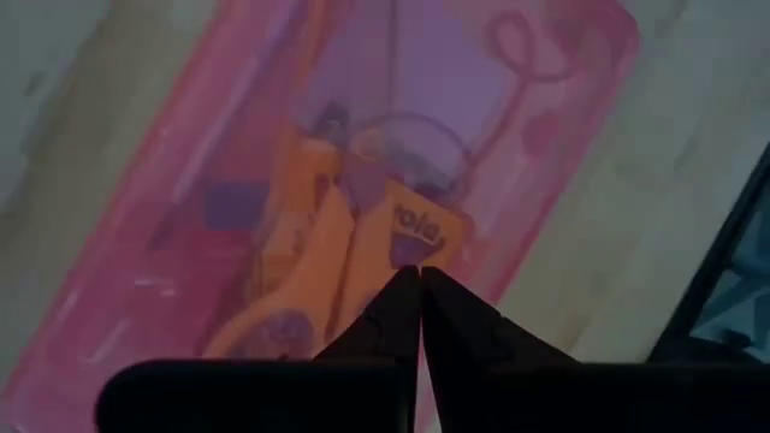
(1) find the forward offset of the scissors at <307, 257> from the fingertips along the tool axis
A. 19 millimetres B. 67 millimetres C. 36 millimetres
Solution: B
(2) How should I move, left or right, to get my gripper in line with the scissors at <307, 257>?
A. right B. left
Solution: B
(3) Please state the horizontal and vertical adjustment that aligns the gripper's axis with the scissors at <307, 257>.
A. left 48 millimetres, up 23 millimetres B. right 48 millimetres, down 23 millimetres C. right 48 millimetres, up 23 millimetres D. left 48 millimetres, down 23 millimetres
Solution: D
